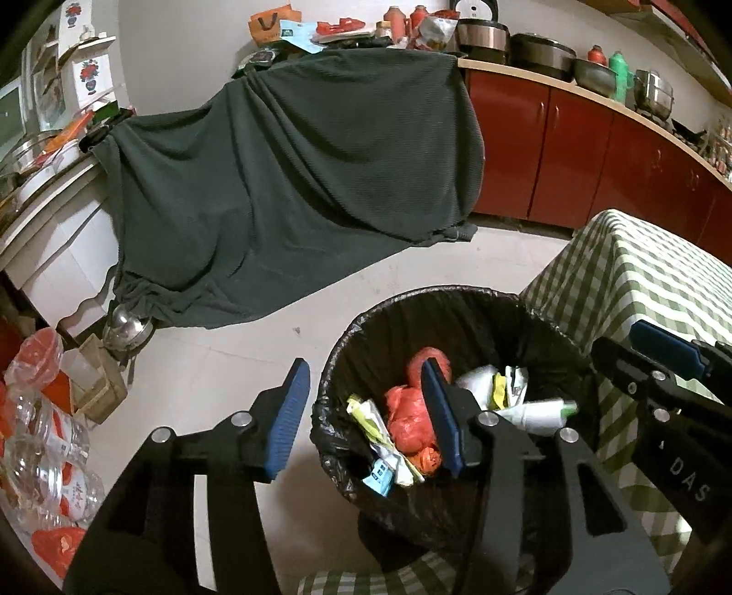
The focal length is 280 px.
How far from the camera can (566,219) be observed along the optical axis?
1091mm

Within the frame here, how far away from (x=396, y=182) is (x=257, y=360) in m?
0.878

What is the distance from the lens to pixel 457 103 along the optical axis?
0.866 meters

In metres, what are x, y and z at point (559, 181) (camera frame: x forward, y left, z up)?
(0.970, -0.866, 0.515)

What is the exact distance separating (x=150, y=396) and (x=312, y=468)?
0.635 metres

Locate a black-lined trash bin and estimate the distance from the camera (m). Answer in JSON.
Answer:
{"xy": [338, 347], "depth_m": 0.215}

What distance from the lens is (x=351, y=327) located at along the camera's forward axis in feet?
0.749

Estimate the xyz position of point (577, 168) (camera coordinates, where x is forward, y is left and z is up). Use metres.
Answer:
(0.894, -0.935, 0.564)

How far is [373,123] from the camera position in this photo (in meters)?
0.977

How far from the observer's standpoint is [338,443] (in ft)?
0.528

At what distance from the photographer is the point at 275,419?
79mm

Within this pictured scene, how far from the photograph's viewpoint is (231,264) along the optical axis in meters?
1.136

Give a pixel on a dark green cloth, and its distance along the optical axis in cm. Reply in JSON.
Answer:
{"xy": [293, 182], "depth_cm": 117.7}

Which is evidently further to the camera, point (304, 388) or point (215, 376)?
point (215, 376)

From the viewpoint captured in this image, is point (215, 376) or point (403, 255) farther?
point (403, 255)

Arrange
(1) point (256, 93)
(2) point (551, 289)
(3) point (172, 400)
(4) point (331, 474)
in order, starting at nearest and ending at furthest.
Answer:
1. (4) point (331, 474)
2. (2) point (551, 289)
3. (3) point (172, 400)
4. (1) point (256, 93)

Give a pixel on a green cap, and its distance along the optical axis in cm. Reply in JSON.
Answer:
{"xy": [569, 409], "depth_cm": 17.5}

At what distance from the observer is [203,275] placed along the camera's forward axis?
109.7 cm

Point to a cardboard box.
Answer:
(100, 386)

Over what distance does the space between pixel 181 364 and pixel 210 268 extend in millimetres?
465

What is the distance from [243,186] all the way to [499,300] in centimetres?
120.0
